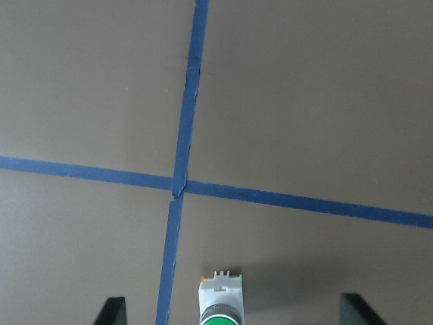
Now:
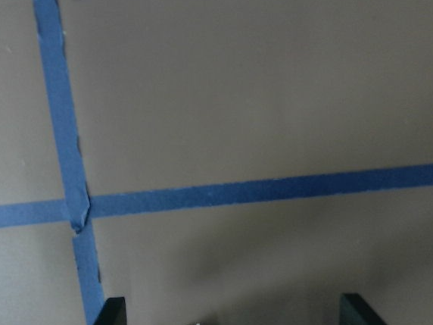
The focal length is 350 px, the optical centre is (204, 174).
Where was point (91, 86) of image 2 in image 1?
[205, 120]
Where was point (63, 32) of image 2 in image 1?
[198, 88]
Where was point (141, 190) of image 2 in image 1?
[216, 183]
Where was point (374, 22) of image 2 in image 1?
[369, 121]
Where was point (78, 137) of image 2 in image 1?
[190, 146]
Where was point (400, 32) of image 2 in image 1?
[383, 130]
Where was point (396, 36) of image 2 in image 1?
[380, 132]
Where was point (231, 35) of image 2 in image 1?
[287, 111]
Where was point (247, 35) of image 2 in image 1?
[296, 113]
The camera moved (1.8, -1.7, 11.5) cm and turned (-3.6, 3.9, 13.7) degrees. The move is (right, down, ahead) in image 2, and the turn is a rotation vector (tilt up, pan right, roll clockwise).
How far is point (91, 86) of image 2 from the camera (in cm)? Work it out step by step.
Same point in image 1: (205, 120)
Lens distortion: small
With the camera's turn undone = (205, 120) rotated by (3.6, -3.9, -13.7) degrees = (166, 101)
Parallax in x = 166 − 91 = 75 px
Pixels from centre = 166 − 204 = -38 px
Depth = (focal length × move right − pixels from centre × move ahead) / parallax = (350 × 1.8 − (-38) × 11.5) / 75 = (630 − (-437)) / 75 = 1067 / 75 = 14.2 cm
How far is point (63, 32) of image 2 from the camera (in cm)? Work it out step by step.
Same point in image 1: (198, 88)
Lens distortion: small
With the camera's turn undone = (198, 88) rotated by (3.6, -3.9, -13.7) degrees = (151, 71)
Parallax in x = 151 − 63 = 88 px
Pixels from centre = 151 − 204 = -53 px
Depth = (focal length × move right − pixels from centre × move ahead) / parallax = (350 × 1.8 − (-53) × 11.5) / 88 = (630 − (-609.5)) / 88 = 1239.5 / 88 = 14.1 cm
